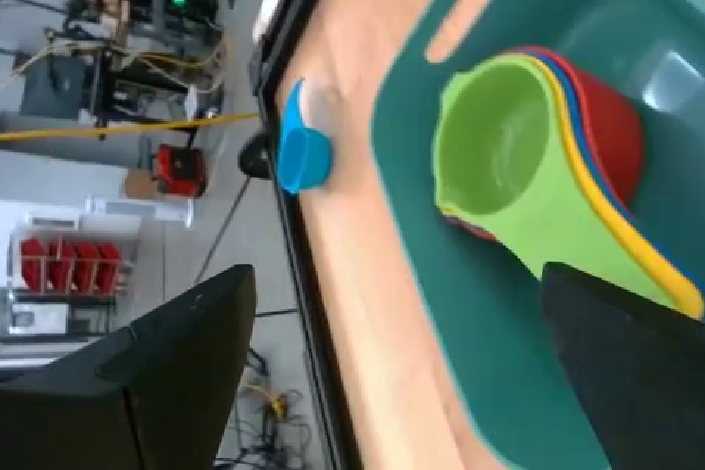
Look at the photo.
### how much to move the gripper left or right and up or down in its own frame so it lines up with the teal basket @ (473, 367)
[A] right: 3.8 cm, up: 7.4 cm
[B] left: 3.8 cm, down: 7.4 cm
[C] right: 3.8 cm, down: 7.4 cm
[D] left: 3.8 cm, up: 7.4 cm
C

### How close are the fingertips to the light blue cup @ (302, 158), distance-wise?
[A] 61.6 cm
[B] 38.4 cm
B

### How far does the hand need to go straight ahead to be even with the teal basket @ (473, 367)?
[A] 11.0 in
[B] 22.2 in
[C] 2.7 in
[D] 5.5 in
C

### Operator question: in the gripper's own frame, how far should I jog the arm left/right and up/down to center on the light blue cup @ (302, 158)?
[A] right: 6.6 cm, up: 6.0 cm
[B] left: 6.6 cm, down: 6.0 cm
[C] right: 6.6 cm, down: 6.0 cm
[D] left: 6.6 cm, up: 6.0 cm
B

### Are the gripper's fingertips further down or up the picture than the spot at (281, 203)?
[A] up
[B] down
B

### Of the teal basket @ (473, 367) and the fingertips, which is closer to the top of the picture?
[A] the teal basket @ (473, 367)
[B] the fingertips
B

